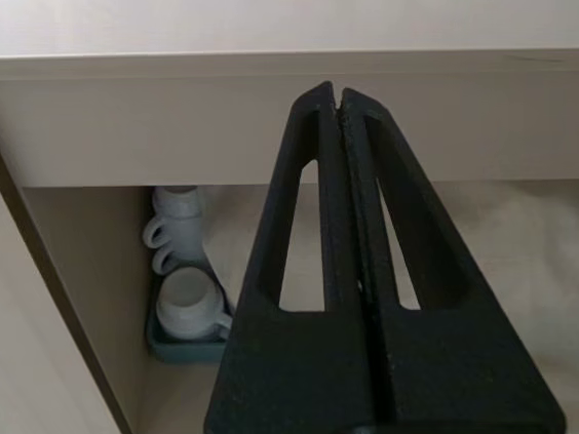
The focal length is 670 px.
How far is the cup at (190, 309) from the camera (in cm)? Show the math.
Real size: about 7.9 cm
Edges: (175, 270), (202, 339)
Size in the image = sqrt((202 - 175)^2 + (339 - 270)^2) = 74 px
Depth = focal length * real size / size in the image = 670 * 7.9 / 74 = 71.5 cm
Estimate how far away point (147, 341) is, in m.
0.73
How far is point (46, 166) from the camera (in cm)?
40.3
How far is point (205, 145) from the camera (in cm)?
38.3
